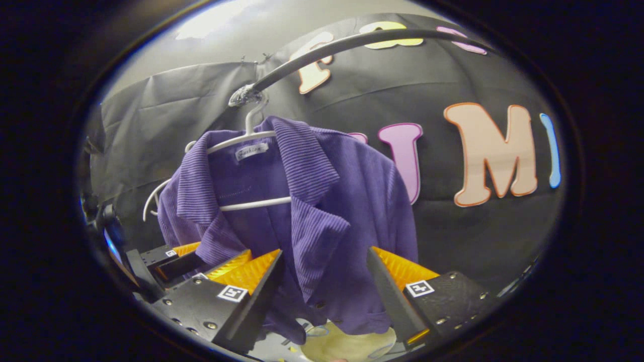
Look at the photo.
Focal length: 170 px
[request] Is the spot at <254, 202> more distant from the camera than 0.3 meters? Return JSON.
[reply] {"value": false}
[request] How much farther than the spot at <211, 166> is the spot at <356, 80> from the camera in m? Return JSON.
[reply] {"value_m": 0.225}
[request] depth of the jacket seen at <322, 201>
In m, please. Return JSON.
[reply] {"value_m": 0.172}
[request] What's the length of the vector from the jacket seen at <322, 201> to the spot at <393, 175> in m? Return JSON.
[reply] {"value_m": 0.092}
[request] Taking 0.09 meters as the threshold, is the spot at <366, 158> beyond it from the camera? Return JSON.
[reply] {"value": true}
[request] Checking: how far is the spot at <356, 80> from the spot at <366, 158> in m? Return JSON.
[reply] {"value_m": 0.406}
[request] The spot at <265, 84> is how far from the camera in m? Return JSON.
[reply] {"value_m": 0.157}
